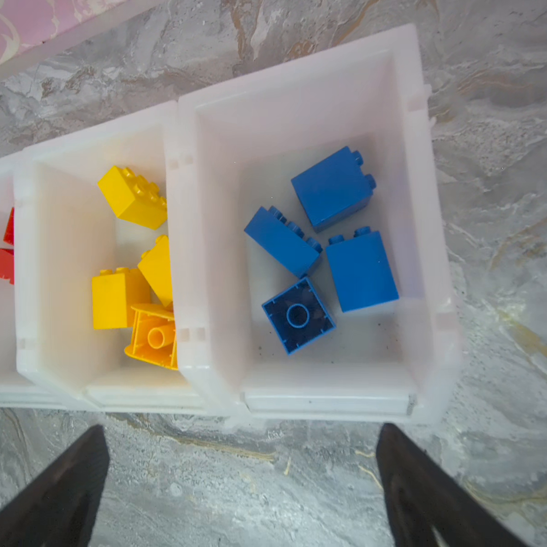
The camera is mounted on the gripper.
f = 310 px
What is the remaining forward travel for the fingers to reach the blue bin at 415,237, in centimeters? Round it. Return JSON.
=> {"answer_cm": 6}
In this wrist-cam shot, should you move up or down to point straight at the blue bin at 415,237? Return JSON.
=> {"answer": "up"}
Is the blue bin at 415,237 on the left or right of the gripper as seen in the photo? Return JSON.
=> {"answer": "right"}
